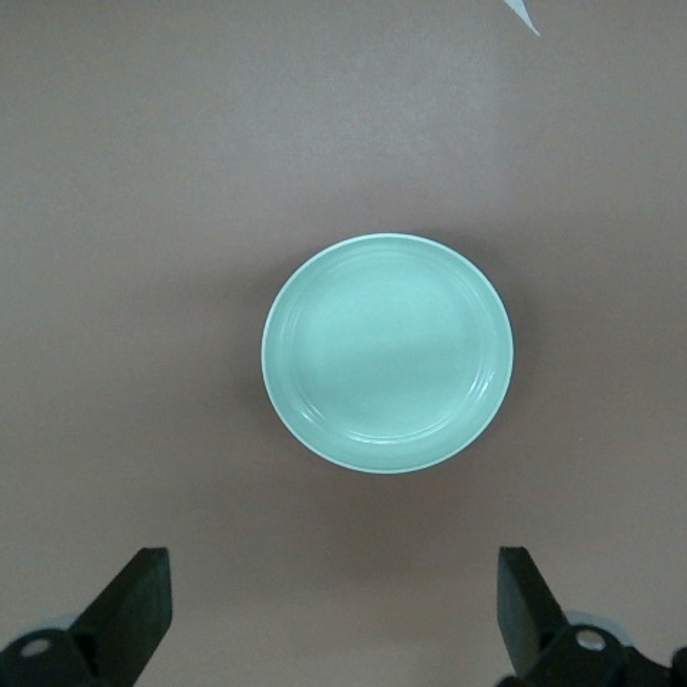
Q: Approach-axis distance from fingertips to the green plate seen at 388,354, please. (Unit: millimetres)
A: 295 millimetres forward.
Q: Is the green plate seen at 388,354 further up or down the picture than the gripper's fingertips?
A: In the picture, the green plate seen at 388,354 appears further up.
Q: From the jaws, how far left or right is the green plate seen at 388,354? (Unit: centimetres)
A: 2.4 centimetres to the right, more or less.
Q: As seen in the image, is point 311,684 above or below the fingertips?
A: In the image, point 311,684 is below the fingertips.
